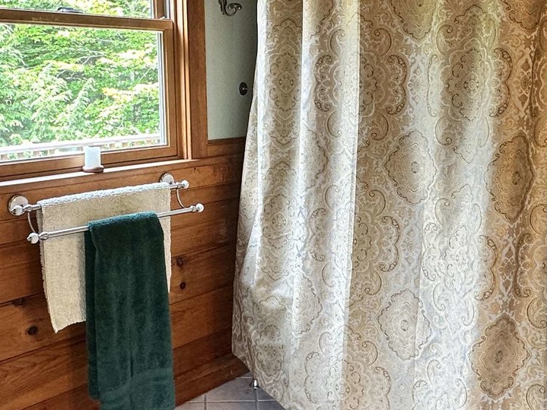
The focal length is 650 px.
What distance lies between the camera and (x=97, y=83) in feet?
7.49

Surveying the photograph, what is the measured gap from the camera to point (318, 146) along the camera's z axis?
7.26 ft

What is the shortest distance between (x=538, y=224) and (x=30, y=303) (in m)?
1.57

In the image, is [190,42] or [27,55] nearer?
[27,55]

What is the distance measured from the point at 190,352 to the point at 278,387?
1.44 ft

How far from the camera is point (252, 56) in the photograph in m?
2.73

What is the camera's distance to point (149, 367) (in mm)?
2283

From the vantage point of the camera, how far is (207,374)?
2.80 metres

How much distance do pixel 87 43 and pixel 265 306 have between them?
1170mm

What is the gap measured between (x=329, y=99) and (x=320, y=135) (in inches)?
4.9

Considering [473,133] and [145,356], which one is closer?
[473,133]

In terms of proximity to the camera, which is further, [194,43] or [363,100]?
[194,43]

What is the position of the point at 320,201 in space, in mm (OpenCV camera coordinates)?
(161, -16, 2244)

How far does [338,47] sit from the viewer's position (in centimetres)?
212

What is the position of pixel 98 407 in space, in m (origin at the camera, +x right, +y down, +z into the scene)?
(-0.64, 0.73, 2.36)

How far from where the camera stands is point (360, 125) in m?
2.07

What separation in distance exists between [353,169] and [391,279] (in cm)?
37

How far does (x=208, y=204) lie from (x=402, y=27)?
109cm

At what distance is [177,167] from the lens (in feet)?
8.15

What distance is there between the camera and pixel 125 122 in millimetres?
2391

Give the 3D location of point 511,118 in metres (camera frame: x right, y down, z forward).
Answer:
(0.63, -0.23, 1.73)
